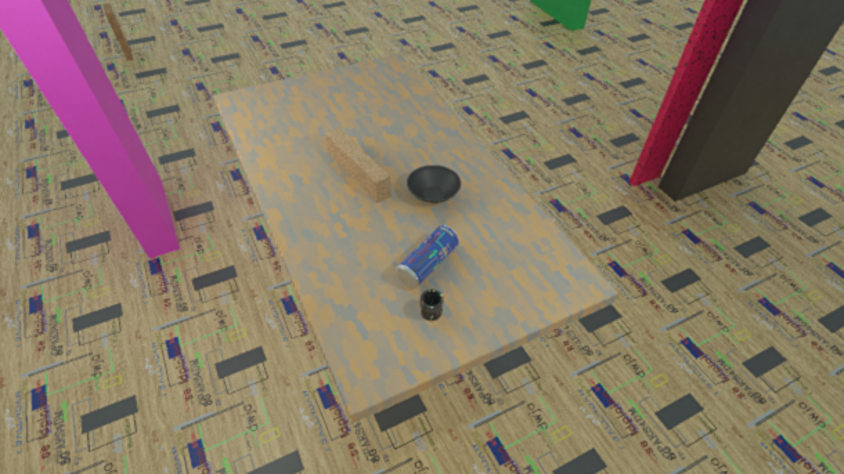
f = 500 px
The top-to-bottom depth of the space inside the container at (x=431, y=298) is 0.037 metres.
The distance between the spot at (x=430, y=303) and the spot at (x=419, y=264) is 0.072 metres.
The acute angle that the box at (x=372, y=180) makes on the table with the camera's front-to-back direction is 36°.
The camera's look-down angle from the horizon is 47°.
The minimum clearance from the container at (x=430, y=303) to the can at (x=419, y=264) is 0.028 metres.
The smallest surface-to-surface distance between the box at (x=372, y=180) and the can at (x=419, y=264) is 0.156 metres.
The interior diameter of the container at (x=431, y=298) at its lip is 0.032 metres.
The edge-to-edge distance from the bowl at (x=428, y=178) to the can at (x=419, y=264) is 0.073 metres.
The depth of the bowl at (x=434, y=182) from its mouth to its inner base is 0.032 metres.
